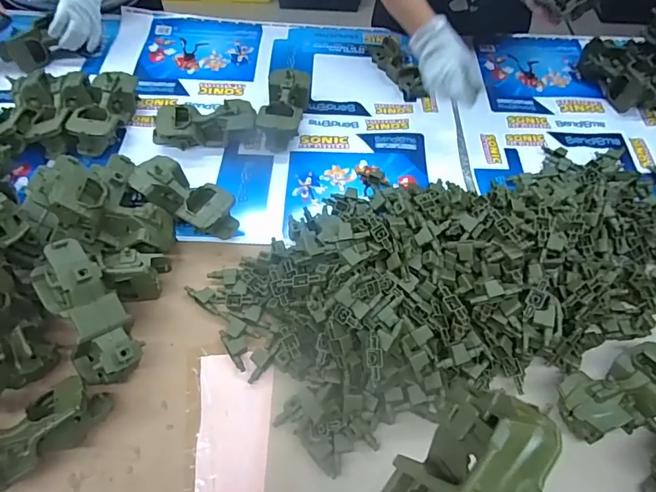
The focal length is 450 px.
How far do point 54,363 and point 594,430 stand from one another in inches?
26.62

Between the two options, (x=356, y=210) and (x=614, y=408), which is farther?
(x=356, y=210)

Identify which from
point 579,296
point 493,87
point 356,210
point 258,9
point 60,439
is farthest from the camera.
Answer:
point 258,9

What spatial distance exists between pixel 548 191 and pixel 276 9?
177.1 centimetres

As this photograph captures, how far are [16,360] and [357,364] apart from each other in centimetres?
41.7

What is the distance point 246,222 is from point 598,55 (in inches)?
30.03

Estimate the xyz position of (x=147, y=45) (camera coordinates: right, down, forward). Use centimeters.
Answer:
(-38.1, -42.3, 95.6)

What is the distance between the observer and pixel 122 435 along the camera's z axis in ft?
1.870

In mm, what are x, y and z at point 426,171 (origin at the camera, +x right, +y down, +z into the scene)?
(177, -132, 810)

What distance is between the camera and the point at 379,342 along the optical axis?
569 mm

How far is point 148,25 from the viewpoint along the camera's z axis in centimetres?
97.6

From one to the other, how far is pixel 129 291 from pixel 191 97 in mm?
433

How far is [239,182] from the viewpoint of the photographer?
788 millimetres

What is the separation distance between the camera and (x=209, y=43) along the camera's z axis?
0.963 meters

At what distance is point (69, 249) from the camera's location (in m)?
0.575

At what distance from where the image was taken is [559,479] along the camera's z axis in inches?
23.33

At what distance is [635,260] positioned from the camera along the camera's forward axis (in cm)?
70.5

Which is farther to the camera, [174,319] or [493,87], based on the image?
[493,87]

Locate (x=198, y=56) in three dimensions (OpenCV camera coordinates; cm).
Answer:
(-27.1, -39.5, 94.6)

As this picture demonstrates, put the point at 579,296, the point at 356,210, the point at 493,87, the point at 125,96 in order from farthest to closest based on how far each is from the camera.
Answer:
the point at 493,87, the point at 125,96, the point at 356,210, the point at 579,296

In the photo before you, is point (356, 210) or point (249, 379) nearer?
point (249, 379)

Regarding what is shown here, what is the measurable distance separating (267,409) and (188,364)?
12.6 cm

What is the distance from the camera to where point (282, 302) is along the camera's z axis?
0.625 meters
